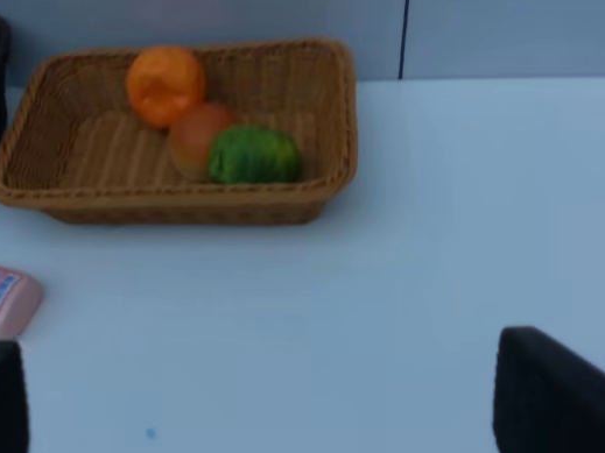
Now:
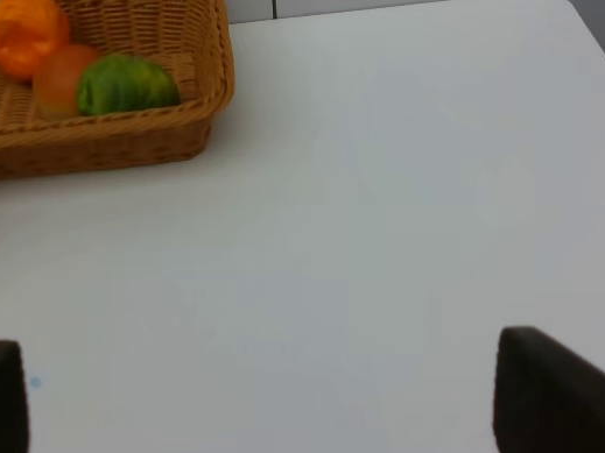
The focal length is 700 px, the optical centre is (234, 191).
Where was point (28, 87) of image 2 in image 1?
[163, 135]
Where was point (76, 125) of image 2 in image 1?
[206, 191]
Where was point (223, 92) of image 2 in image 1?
[345, 173]
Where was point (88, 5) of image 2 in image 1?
[224, 59]
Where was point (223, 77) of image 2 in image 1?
[346, 156]
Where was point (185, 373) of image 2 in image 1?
[286, 446]
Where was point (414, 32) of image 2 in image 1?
[544, 110]
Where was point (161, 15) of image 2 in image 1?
[291, 74]
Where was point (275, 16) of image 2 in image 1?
[402, 76]
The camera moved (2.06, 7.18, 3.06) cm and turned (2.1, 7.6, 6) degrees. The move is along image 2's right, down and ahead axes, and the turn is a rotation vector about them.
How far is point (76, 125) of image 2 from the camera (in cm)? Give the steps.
Match in image 1: (206, 191)
Lens distortion: small
With the camera's turn undone = (206, 191) rotated by (-2.1, -7.6, -6) degrees = (114, 225)
Shift in y = 225 - 125 = 100 px
Pixels from centre = 225 - 191 = 34 px
Depth = (focal length × move down - pixels from centre × move ahead) / shift = (700 × 7.18 - 34 × 3.06) / 100 = (5026 - 104.04) / 100 = 4921.96 / 100 = 49.2 cm
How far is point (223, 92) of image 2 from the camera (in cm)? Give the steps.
Match in image 1: (345, 173)
Lens distortion: small
With the camera's turn undone = (345, 173) rotated by (-2.1, -7.6, -6) degrees = (250, 192)
Shift in y = 192 - 92 = 100 px
Pixels from centre = 192 - 191 = 1 px
Depth = (focal length × move down - pixels from centre × move ahead) / shift = (700 × 7.18 - 1 × 3.06) / 100 = (5026 - 3.06) / 100 = 5022.94 / 100 = 50.2 cm
